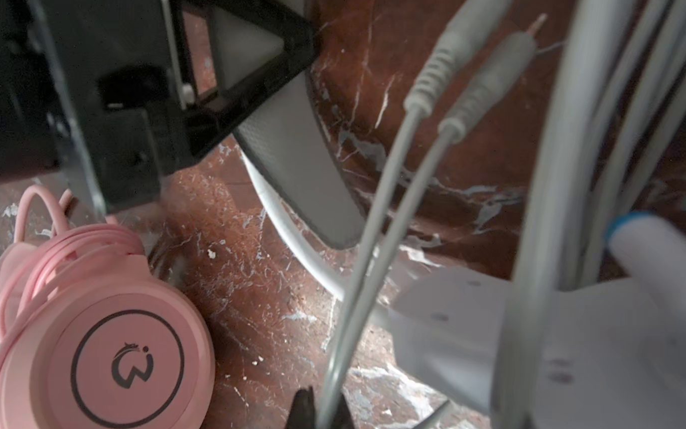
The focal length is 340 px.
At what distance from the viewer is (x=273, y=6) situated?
12.6cm

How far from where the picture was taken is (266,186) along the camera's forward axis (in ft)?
0.448

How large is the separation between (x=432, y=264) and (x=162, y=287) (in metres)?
0.149

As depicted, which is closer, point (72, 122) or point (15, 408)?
point (72, 122)

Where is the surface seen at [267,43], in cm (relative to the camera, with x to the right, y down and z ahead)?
(-3.1, -6.5, 13.4)

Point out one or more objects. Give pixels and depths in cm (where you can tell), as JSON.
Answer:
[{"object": "black-ringed W-like emblem", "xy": [129, 367], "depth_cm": 16.1}, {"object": "white over-ear headset", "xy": [652, 404]}, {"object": "thin white cable", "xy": [337, 351]}]

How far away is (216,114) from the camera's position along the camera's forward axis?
10.9 cm

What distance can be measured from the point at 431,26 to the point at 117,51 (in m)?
0.111

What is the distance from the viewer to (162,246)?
0.219 m

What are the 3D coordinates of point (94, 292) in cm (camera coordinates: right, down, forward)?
(-12.7, 3.7, 16.3)

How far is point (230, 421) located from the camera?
0.215 meters

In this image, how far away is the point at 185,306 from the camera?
19.3 centimetres

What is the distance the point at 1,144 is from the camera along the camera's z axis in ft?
0.230

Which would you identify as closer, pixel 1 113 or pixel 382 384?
pixel 1 113

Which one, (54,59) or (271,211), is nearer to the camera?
(54,59)

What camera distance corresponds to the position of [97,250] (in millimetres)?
178

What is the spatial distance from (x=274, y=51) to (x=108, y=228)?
0.140m

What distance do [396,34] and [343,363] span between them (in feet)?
0.381
